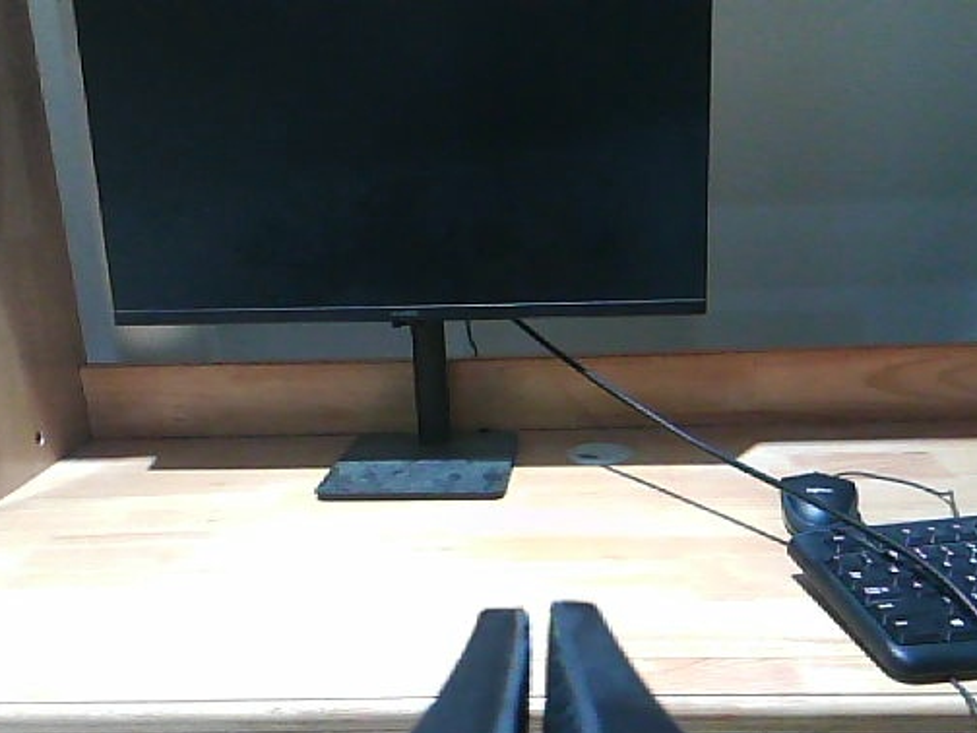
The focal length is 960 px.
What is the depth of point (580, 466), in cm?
93.1
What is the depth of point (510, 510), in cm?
82.9
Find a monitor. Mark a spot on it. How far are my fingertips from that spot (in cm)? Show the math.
Where the fingertips would meet: pixel (538, 674), depth: about 12.0 cm
Monitor: pixel (390, 158), depth: about 83.2 cm
Forward = object depth - fingertip depth = 83.2 - 12.0 = 71.2 cm
Right of the fingertips: about -12.8 cm
Down from the fingertips: about -27.0 cm
Total distance = sqrt(forward^2 + right^2 + down^2) = sqrt(71.2^2 + (-12.8)^2 + (-27.0)^2) = 77.2 cm
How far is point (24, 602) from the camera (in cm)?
68.9
